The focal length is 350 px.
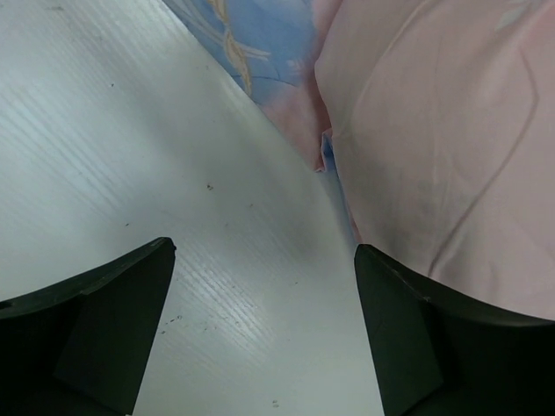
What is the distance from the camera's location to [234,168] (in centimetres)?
18.8

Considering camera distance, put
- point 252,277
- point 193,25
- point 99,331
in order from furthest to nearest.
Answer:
point 252,277 → point 193,25 → point 99,331

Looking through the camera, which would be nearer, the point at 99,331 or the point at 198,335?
the point at 99,331

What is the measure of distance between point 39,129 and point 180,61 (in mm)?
74

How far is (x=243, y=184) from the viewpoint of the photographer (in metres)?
0.19

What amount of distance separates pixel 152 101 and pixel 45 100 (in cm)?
4.7

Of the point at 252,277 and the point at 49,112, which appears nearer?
the point at 49,112

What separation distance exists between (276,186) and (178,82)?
0.07m

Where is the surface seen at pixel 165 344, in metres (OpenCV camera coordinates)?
(-0.073, 0.089, 0.224)

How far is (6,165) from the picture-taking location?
0.535 ft

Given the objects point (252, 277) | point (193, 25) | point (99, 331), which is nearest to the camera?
point (99, 331)

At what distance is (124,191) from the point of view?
180mm

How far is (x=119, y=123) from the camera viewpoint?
0.547ft

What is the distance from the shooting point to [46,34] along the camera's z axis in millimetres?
147

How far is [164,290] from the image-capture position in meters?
0.14

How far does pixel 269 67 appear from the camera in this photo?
0.17 meters

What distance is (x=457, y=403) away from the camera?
0.227ft

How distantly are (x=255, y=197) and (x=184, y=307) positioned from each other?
0.09 meters

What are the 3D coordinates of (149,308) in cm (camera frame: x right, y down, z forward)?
(-4.7, 3.7, 12.5)

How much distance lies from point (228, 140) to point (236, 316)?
0.12m

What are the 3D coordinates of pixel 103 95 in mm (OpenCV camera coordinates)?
(-82, -53, 160)

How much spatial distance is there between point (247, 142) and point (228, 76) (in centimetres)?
3.4
